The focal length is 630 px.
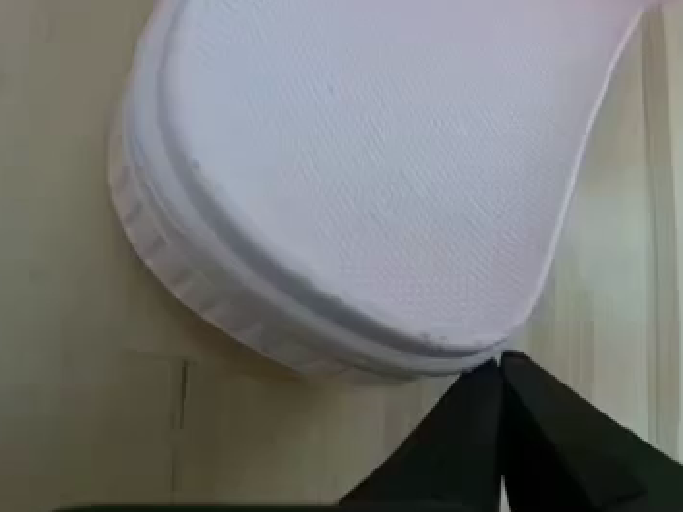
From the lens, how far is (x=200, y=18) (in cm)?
9.0

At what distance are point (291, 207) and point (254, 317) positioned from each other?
1.7 cm

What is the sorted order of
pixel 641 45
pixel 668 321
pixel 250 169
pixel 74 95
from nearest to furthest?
1. pixel 250 169
2. pixel 74 95
3. pixel 668 321
4. pixel 641 45

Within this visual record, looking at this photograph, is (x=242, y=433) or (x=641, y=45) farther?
(x=641, y=45)

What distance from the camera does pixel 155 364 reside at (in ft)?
0.35

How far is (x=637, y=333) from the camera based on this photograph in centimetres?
17.0

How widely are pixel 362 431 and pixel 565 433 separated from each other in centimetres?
5.7

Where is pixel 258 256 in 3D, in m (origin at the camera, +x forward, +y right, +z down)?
(0.087, -0.011, 0.000)

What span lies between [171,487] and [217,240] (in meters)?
0.04

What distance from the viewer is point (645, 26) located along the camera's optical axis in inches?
8.22

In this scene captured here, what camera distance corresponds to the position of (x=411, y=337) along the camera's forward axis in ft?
0.33

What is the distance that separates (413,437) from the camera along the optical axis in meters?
0.07

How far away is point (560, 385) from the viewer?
0.09 m

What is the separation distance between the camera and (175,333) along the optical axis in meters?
0.11

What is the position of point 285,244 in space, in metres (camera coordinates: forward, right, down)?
(0.089, -0.007, -0.002)

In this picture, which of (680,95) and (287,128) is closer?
(287,128)

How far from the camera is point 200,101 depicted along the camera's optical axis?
3.46 inches

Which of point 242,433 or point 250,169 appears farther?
point 242,433

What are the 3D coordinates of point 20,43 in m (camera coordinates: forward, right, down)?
(0.108, -0.050, -0.034)

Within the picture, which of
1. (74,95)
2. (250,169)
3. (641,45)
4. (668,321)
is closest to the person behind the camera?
(250,169)

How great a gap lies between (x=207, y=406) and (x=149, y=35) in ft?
0.19

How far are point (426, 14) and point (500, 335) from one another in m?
0.06
